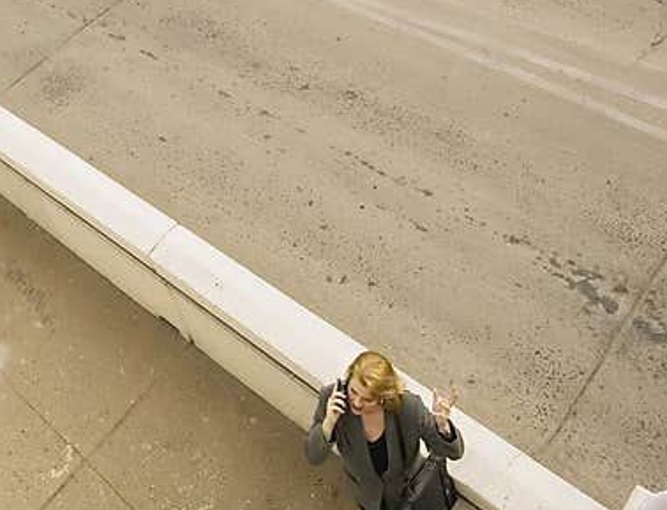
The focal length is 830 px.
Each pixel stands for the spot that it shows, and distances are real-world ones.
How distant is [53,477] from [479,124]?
461 centimetres

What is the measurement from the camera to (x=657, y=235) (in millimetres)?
6429

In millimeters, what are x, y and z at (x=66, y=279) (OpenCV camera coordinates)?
(-2168, 222, 6798)

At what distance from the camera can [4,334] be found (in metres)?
6.48

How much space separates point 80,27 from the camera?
31.0ft

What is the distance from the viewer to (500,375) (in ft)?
18.6

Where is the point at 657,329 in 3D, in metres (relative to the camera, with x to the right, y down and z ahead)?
(2.27, 0.54, 5.82)

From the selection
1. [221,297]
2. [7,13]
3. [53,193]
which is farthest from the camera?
[7,13]

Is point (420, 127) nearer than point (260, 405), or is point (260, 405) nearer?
point (260, 405)

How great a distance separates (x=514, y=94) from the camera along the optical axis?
7796 millimetres

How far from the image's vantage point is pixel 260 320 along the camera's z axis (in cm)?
484

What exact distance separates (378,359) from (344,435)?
1.54 feet

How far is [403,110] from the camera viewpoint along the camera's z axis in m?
7.83

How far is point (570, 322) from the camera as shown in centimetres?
592

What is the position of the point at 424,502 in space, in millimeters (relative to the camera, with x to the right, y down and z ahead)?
(462, 1262, 4117)

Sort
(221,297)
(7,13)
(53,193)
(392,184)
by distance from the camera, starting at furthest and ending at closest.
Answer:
1. (7,13)
2. (392,184)
3. (53,193)
4. (221,297)

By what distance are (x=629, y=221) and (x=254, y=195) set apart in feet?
10.0

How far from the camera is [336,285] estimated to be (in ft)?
21.1

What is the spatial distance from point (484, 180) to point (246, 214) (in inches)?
78.9

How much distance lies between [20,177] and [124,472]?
2.67m

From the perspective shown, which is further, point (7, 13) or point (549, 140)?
point (7, 13)

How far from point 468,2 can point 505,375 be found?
184 inches

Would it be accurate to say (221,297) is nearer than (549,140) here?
Yes
